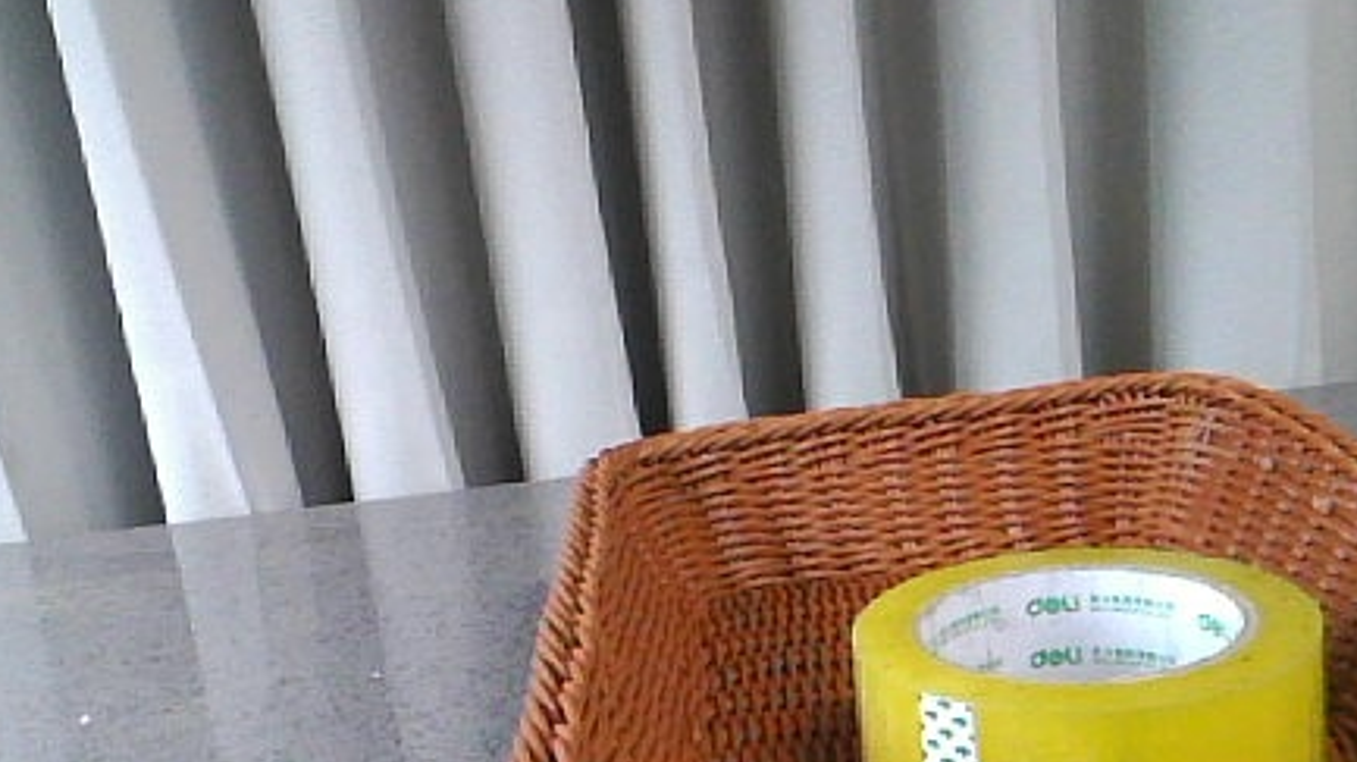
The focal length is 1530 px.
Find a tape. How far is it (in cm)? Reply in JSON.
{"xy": [1054, 697], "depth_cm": 32.3}
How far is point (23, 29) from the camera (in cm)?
72.7
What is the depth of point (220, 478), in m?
0.758
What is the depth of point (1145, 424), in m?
0.556
